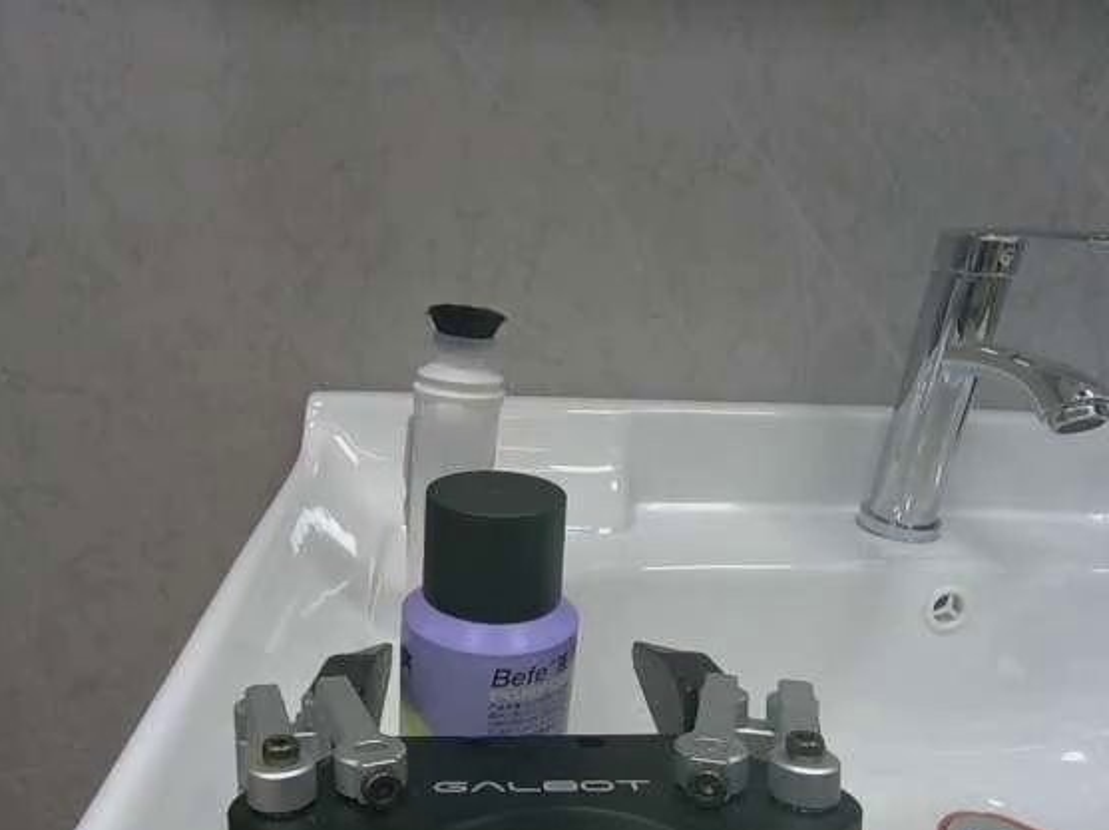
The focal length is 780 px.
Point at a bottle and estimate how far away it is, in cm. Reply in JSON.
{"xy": [492, 616], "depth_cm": 17.7}
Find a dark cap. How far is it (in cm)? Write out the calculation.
Pixel: (468, 321)
Edges: (432, 320), (497, 324)
Apparent size = sqrt((497 - 432)^2 + (324 - 320)^2) = 65 px
Real size ≈ 2.7 cm
Distance = focal length * real size / apparent size = 780 * 2.7 / 65 = 32.4 cm
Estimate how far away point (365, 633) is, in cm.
35.2
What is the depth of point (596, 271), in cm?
50.9
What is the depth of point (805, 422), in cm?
52.4
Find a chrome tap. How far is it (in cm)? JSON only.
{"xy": [962, 379], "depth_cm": 45.3}
